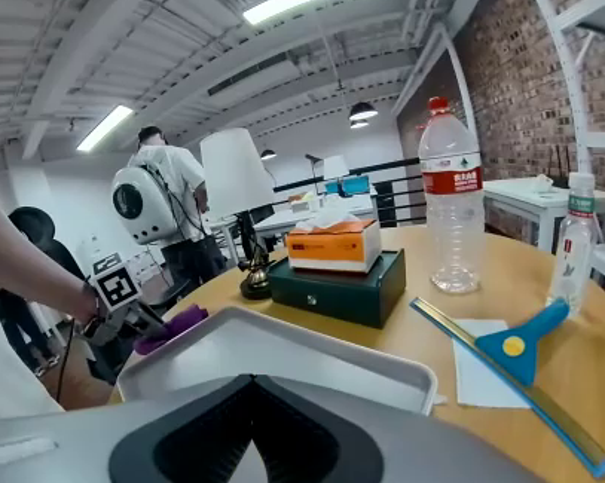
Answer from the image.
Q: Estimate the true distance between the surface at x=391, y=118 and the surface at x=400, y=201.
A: 2.53m
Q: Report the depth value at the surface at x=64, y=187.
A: 2.30m
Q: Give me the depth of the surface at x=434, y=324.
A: 0.32m
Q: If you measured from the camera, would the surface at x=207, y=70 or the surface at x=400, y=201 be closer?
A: the surface at x=207, y=70
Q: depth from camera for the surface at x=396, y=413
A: 0.07m
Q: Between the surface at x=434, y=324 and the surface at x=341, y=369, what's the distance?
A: 0.17m
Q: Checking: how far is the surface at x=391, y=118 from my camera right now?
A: 4.87m
